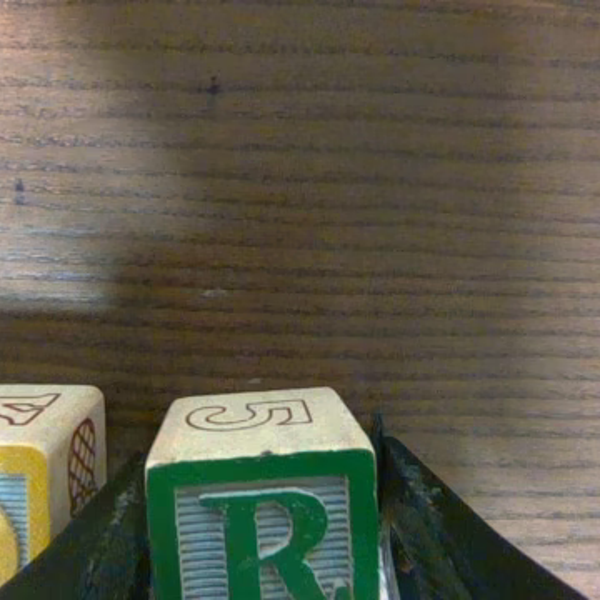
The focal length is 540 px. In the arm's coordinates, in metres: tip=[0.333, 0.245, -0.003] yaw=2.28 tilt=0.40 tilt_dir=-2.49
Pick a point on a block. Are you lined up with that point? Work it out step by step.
Block: pixel (262, 497)
Going straight down, the gripper lands at: (253, 496)
Error right in the image ≈ 0.000 m
Error up in the image ≈ 0.009 m
Image right, in the arm's axes = (cos(yaw), sin(yaw)) = (cos(2.28), sin(2.28)) = (-0.651, 0.759)
Image up, in the arm's axes = (-sin(yaw), cos(yaw)) = (-0.759, -0.651)
Move = error right · image right + error up · image up = 0.000 · (-0.651, 0.759) + 0.009 · (-0.759, -0.651) = (-0.007, -0.006) m
New position = tip + move = (0.333, 0.245) + (-0.007, -0.006) = (0.326, 0.239) m
Distance to move = √((-0.007)² + (-0.006)²) = 0.009 m
Lined up (within 0.02 m)? 0.009 < 0.02, so yes
